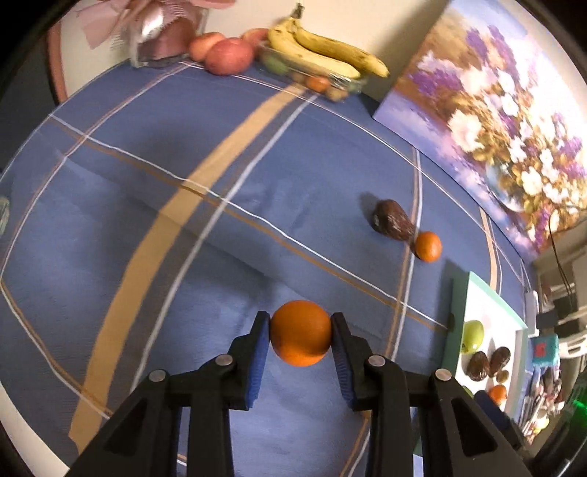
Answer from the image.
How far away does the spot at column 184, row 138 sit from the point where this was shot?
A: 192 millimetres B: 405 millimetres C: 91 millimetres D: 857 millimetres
A: 192 millimetres
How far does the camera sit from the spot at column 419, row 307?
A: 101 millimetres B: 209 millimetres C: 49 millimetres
B: 209 millimetres
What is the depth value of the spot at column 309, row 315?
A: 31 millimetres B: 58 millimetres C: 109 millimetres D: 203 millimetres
C: 109 millimetres
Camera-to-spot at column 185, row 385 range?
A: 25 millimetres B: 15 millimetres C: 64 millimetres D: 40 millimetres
C: 64 millimetres
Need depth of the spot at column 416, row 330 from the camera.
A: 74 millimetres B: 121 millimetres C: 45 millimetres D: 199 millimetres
D: 199 millimetres
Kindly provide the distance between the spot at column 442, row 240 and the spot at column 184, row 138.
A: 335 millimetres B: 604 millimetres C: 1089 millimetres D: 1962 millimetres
A: 335 millimetres
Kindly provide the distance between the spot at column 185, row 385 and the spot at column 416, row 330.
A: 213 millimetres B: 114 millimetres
A: 213 millimetres
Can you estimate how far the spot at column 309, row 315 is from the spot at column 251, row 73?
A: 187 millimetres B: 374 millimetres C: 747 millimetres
B: 374 millimetres
